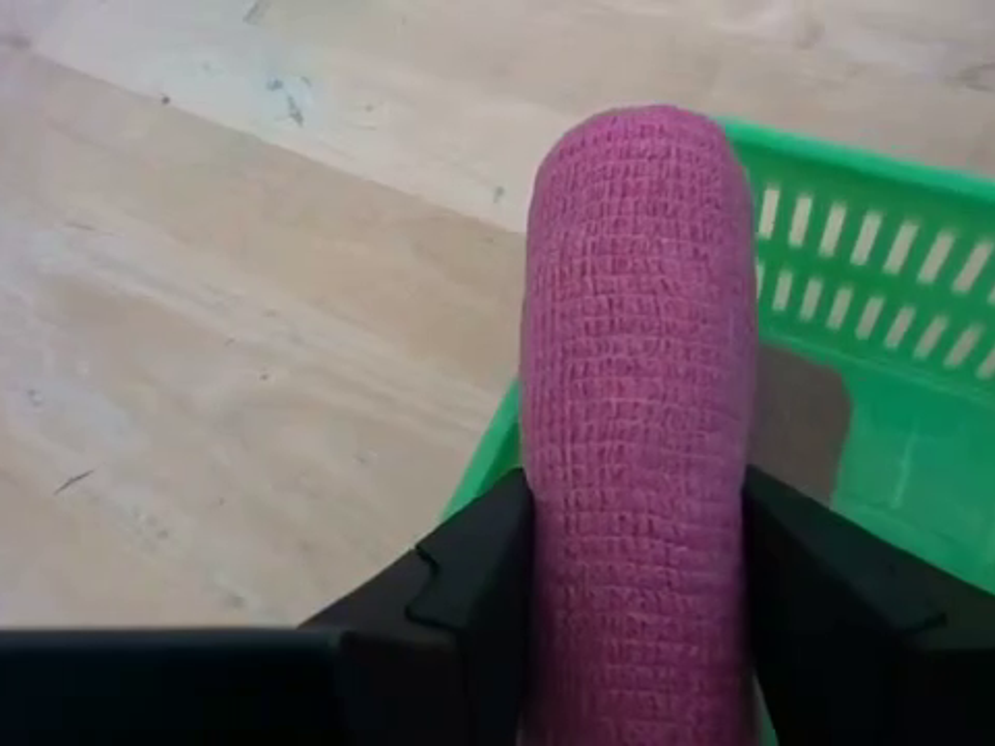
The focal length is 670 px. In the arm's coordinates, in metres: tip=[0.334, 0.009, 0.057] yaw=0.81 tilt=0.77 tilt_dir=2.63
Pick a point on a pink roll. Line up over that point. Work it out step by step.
Pink roll: at (639, 394)
Where the gripper would land: (629, 492)
Gap right in the image: about 0.006 m
Gap up in the image: about 0.007 m
Image right, in the arm's axes = (cos(yaw), sin(yaw)) = (cos(0.81), sin(0.81)) = (0.689, 0.724)
Image up, in the arm's axes = (-sin(yaw), cos(yaw)) = (-0.724, 0.689)
Move = gap right * image right + gap up * image up = 0.006 * (0.689, 0.724) + 0.007 * (-0.724, 0.689) = (-0.001, 0.009) m
New position = tip + move = (0.334, 0.009) + (-0.001, 0.009) = (0.333, 0.018) m
Length of the move = sqrt((-0.001)^2 + 0.009^2) = 0.009 m
Lined up before moving (within 0.02 m)? 0.009 < 0.02, so yes
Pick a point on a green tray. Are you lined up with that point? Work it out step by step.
Green tray: at (975, 351)
Where the gripper would land: (629, 492)
Gap right in the image: about 0.074 m
Gap up in the image: about 0.039 m
Image right, in the arm's axes = (cos(yaw), sin(yaw)) = (cos(0.81), sin(0.81)) = (0.689, 0.724)
Image up, in the arm's axes = (-sin(yaw), cos(yaw)) = (-0.724, 0.689)
Move = gap right * image right + gap up * image up = 0.074 * (0.689, 0.724) + 0.039 * (-0.724, 0.689) = (0.023, 0.080) m
New position = tip + move = (0.334, 0.009) + (0.023, 0.080) = (0.357, 0.089) m
Length of the move = sqrt(0.023^2 + 0.080^2) = 0.083 m
Lined up (within 0.02 m)? 0.083 >= 0.02, so no
